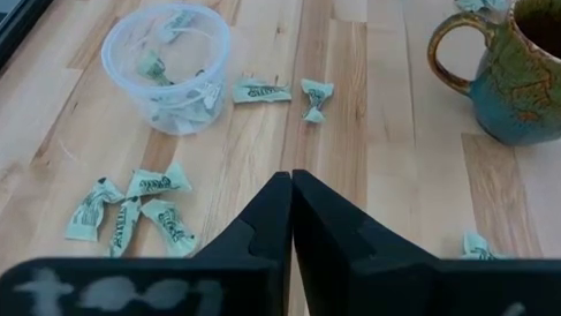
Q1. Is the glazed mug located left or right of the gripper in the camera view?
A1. Right

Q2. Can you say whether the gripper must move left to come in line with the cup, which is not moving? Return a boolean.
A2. True

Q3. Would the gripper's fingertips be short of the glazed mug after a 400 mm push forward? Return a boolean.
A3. False

